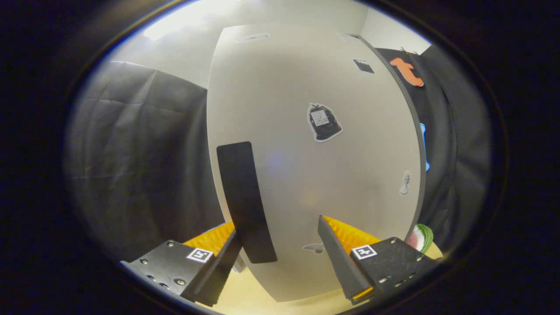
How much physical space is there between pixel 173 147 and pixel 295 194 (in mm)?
770

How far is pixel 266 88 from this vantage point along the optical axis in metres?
0.149

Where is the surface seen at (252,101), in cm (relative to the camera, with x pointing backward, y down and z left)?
(-14.6, -8.0, 3.5)

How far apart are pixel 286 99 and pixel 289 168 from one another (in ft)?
0.299

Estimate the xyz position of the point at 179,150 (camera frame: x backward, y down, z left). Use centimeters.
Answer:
(-63.9, -8.1, 57.3)

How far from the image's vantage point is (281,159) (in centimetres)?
14.6

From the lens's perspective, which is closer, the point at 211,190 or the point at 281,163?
the point at 281,163

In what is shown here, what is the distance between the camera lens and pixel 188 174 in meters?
0.668

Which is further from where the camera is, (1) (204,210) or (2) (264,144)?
(1) (204,210)

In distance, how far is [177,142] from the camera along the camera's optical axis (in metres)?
0.633

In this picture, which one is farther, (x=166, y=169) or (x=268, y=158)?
(x=166, y=169)

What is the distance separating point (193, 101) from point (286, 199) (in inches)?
39.56

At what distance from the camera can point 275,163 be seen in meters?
0.145

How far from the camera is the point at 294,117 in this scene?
5.93 inches

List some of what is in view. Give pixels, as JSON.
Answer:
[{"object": "pale floor", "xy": [245, 293]}, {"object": "white shoe cabinet door", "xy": [315, 166]}]

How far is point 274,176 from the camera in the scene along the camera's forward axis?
14.4 centimetres

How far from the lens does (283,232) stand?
141 mm
